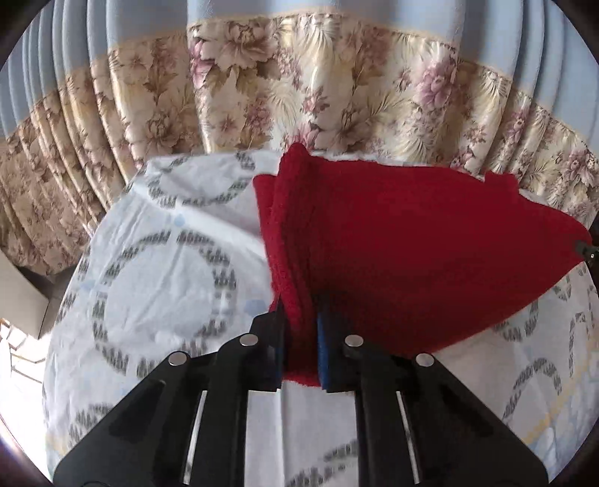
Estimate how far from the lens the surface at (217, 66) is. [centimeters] 34.2 centimeters.
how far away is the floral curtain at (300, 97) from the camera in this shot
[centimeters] 38.5 centimeters.
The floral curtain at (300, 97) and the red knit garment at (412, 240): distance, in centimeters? 35.6 centimeters.
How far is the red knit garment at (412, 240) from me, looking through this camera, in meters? 0.176 meters.
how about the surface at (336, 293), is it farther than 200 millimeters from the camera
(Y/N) N.
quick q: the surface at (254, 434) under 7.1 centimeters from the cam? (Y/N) N.
